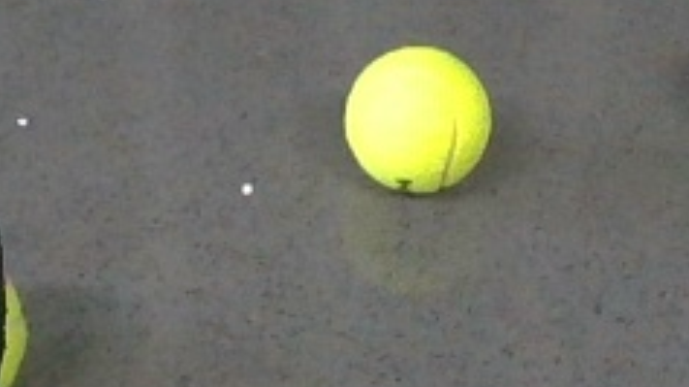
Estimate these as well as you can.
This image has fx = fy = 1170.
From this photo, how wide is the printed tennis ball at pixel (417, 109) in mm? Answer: 66 mm
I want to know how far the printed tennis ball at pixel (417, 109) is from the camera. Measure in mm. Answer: 514 mm
